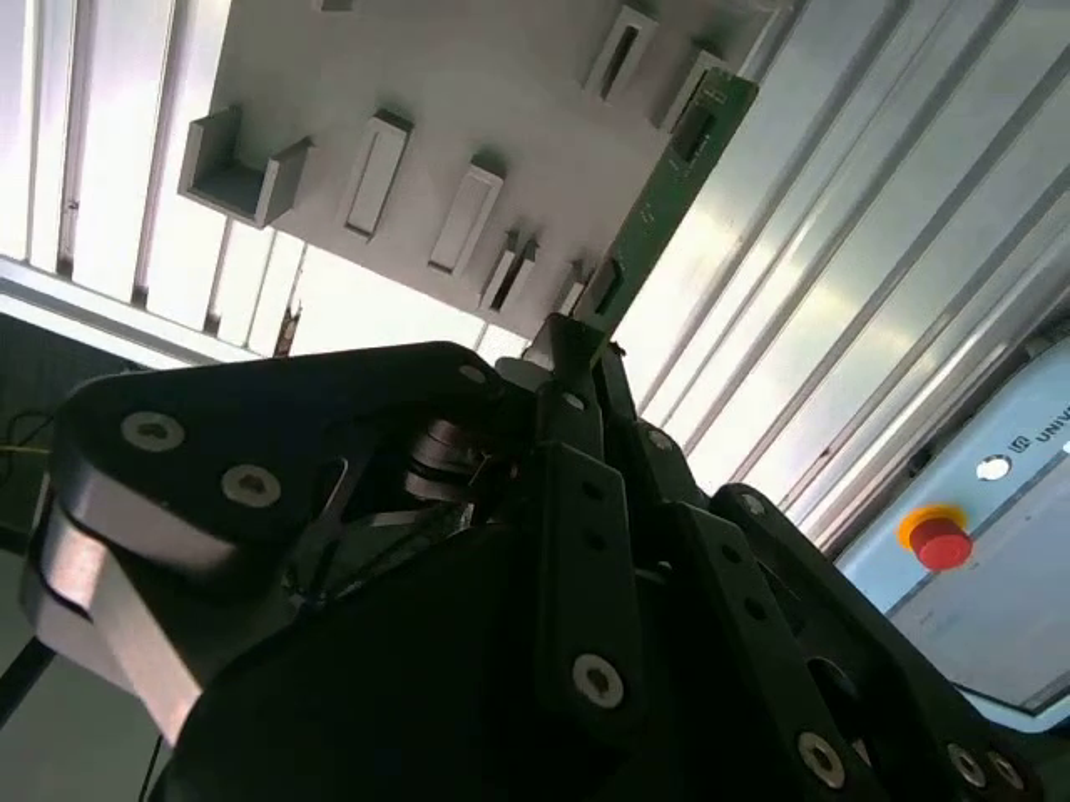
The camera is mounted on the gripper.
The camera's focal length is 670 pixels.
In reality, the red button is 1.1 inches wide.
The estimated depth of the red button from the camera is 14.3 inches.
